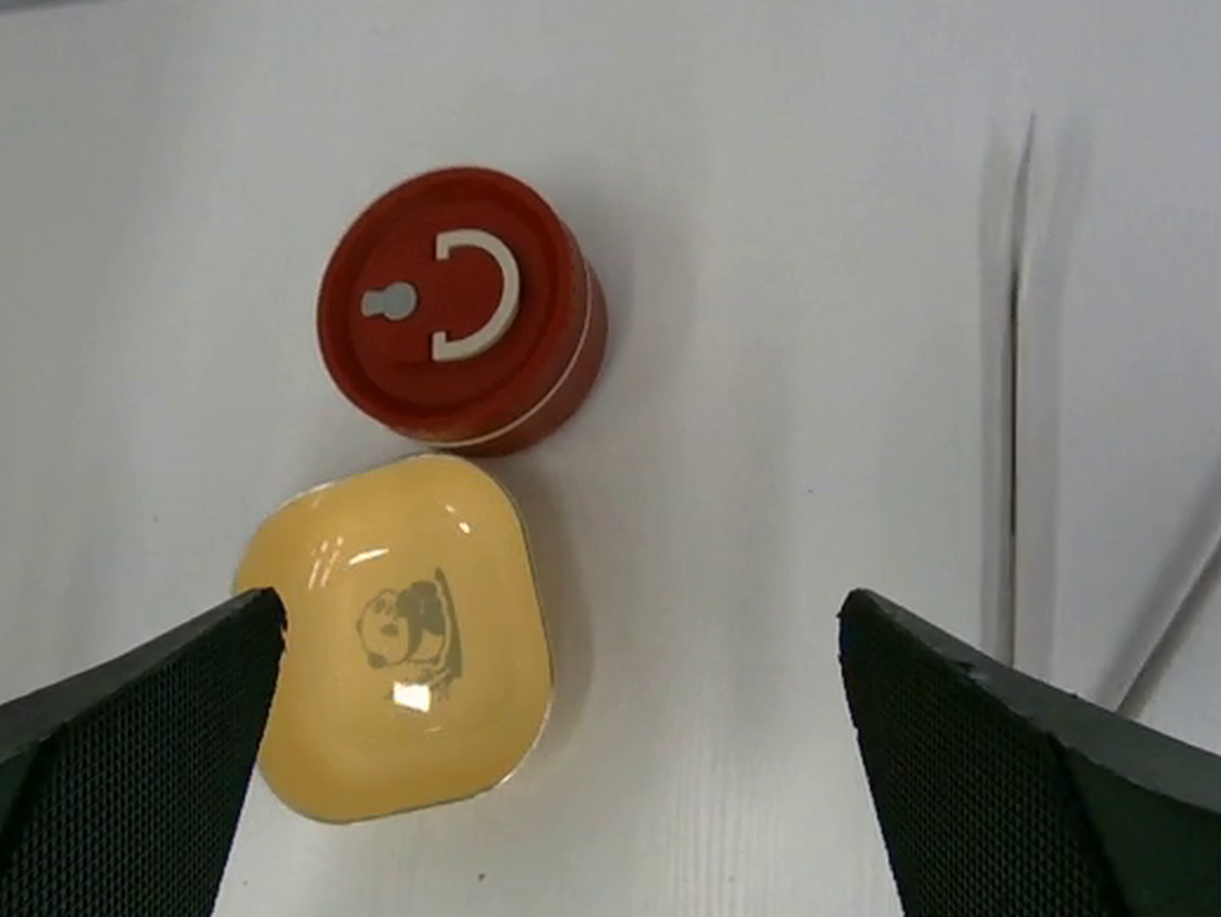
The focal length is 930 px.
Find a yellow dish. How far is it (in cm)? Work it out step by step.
Position in the image: (413, 698)
Edges: (358, 476), (424, 805)
Size in the image = √((424 - 358)² + (805 - 476)²) = 336 px
Actual size ≈ 14.0 cm
Depth = focal length × actual size / size in the image = 930 × 14.0 / 336 = 38.8 cm
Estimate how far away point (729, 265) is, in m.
0.40
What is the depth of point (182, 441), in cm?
47.9
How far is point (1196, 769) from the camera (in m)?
0.08
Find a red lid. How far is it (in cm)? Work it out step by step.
Position in the image: (453, 314)
Edges: (351, 398), (570, 234)
Size in the image = √((570 - 351)² + (398 - 234)²) = 274 px
Actual size ≈ 11.0 cm
Depth = focal length × actual size / size in the image = 930 × 11.0 / 274 = 37.3 cm
